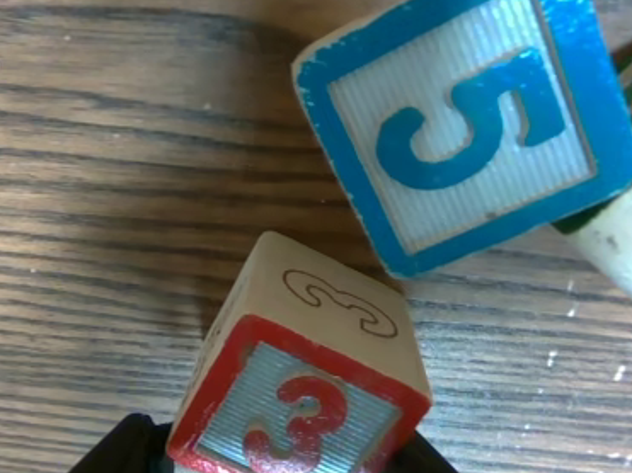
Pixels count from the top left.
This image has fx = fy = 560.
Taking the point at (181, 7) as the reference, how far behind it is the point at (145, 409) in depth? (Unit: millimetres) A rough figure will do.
roughly 29 mm
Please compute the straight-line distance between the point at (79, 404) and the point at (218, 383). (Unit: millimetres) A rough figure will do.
roughly 57 mm
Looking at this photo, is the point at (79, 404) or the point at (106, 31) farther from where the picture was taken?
the point at (79, 404)
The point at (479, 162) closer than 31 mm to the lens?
nope
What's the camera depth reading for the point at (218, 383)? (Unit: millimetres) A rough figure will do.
roughly 79 mm
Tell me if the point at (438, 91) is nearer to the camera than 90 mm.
yep
